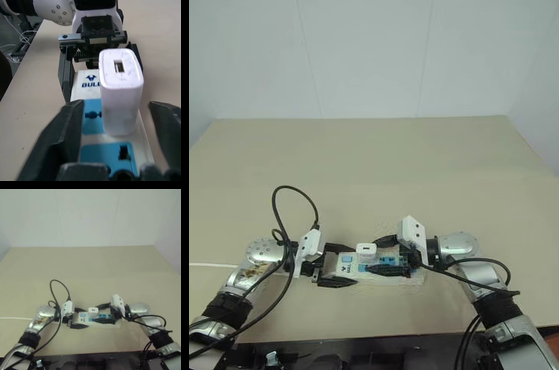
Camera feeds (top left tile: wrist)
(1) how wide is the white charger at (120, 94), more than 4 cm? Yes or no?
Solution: No.
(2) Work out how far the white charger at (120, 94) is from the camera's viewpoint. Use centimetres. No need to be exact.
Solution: 8 cm.
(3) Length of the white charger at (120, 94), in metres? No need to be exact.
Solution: 0.06 m.
